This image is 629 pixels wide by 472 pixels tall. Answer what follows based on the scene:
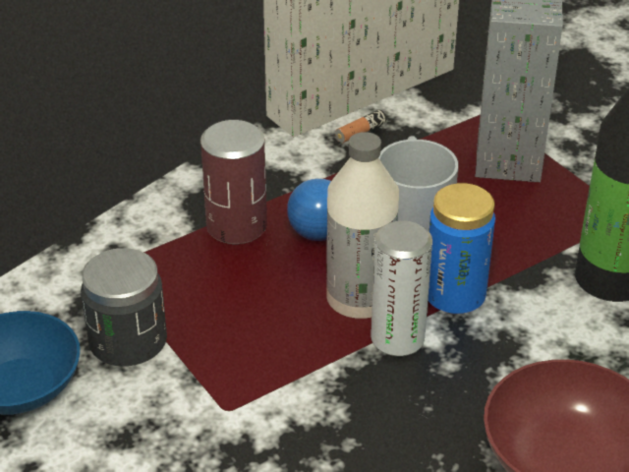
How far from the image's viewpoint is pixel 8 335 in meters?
1.261

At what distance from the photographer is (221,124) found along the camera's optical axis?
1357 mm

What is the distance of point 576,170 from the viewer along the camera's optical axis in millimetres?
1499

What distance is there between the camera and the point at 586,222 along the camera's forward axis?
1305 mm

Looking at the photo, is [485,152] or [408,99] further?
[408,99]

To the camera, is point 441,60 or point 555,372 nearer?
point 555,372

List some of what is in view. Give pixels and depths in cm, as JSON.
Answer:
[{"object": "box", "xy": [518, 88], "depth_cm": 140.4}, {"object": "ball", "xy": [310, 209], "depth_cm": 135.8}]

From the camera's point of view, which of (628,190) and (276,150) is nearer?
(628,190)

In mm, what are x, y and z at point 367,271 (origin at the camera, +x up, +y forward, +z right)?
(-35, 1270, 51)

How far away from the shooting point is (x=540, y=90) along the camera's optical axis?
140.3cm

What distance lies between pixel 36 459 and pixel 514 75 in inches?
25.10

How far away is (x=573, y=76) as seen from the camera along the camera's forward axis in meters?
1.651

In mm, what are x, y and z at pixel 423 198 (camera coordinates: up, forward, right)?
(39, 1346, 112)

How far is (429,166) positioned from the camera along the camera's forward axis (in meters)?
1.417

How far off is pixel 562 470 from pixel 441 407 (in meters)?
0.128

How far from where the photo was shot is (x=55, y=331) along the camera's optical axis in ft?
4.112

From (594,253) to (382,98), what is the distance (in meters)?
0.407

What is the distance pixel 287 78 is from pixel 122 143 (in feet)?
4.875
